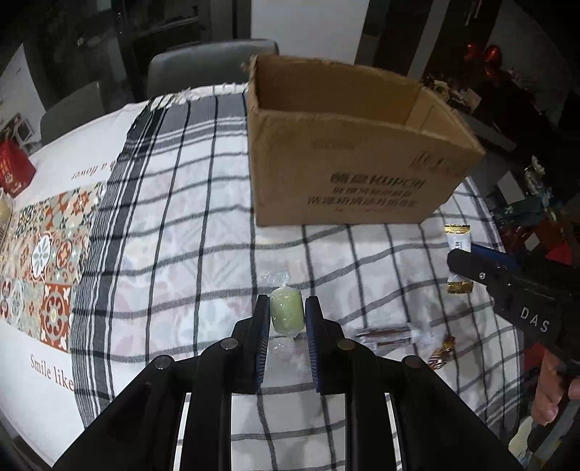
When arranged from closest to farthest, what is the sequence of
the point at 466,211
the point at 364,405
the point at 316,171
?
1. the point at 364,405
2. the point at 316,171
3. the point at 466,211

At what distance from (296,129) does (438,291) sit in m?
0.261

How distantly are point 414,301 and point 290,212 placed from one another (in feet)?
0.602

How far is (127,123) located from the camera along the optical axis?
0.362 m

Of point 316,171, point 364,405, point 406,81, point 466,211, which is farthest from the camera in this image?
point 466,211

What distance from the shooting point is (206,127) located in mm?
346

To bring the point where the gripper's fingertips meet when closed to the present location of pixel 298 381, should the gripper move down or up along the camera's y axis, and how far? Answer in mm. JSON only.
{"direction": "down", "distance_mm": 98}

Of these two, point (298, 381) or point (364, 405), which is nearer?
point (364, 405)

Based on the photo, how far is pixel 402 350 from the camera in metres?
0.209

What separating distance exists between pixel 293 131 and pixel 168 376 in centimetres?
15.1

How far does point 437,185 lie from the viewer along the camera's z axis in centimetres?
19.5

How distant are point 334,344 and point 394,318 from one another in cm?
18.7

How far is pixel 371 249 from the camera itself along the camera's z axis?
10.24 inches

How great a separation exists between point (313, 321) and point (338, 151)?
12.6cm

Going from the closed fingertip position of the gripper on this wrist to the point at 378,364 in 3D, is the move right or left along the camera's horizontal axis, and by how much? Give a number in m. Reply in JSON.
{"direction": "right", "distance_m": 0.030}

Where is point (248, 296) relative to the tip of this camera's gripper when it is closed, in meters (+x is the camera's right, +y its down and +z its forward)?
(-0.040, 0.017, 0.096)

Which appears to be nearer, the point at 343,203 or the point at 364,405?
the point at 364,405

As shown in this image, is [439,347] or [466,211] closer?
[439,347]

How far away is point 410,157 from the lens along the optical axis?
0.160m

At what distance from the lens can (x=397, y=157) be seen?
16.1 cm

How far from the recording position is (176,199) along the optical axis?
272 millimetres

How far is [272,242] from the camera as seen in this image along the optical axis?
0.833 ft

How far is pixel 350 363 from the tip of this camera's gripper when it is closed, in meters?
0.067

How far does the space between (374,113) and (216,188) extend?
0.248 meters

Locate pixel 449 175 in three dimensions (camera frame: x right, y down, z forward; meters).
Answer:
(0.170, -0.074, 0.180)

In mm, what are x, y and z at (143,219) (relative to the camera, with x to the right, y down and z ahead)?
(-196, -37, 256)

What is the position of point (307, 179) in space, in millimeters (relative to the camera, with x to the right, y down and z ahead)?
(17, -58, 185)
